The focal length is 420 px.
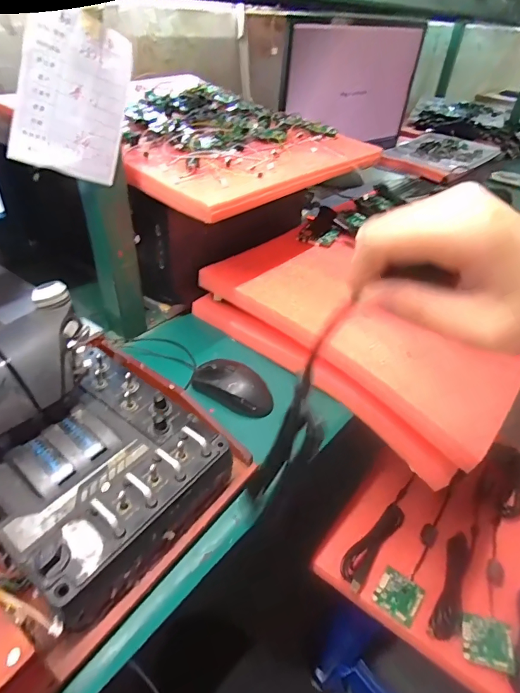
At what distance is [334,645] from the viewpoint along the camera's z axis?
2.850 ft

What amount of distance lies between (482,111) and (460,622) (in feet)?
5.606

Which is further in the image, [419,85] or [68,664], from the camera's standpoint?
[419,85]

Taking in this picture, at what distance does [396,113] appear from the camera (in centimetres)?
115.0

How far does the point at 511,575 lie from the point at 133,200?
0.736 metres

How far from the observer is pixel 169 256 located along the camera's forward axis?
59.9 centimetres

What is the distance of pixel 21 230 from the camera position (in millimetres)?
743

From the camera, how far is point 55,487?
0.353 m

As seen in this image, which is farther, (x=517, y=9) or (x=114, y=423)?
(x=517, y=9)

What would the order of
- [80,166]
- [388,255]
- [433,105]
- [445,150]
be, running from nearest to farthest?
[388,255] < [80,166] < [445,150] < [433,105]

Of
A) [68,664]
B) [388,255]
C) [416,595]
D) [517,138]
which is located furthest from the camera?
[517,138]

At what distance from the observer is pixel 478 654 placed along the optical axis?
522mm

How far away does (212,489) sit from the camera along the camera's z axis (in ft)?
1.318

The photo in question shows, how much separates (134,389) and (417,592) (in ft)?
1.565

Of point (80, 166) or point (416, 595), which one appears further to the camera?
point (416, 595)

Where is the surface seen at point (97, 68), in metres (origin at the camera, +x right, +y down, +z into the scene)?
(-0.161, -0.274, 0.413)

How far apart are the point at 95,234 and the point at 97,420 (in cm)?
24.5

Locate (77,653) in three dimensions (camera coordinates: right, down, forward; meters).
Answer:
(-0.136, 0.228, 0.311)

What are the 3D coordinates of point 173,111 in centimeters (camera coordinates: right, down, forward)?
(-14.4, -38.8, 69.1)

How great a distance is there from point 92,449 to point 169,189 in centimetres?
30.2

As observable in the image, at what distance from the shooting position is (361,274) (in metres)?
0.203

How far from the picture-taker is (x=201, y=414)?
0.445 m

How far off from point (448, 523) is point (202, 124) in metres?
0.713
